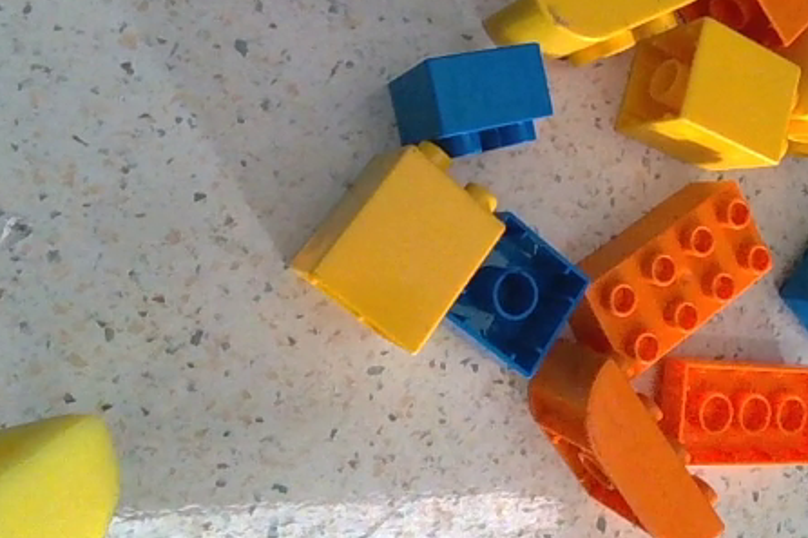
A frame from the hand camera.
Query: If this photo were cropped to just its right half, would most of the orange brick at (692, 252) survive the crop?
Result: yes
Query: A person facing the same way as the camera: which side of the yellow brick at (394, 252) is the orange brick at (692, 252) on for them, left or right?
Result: right
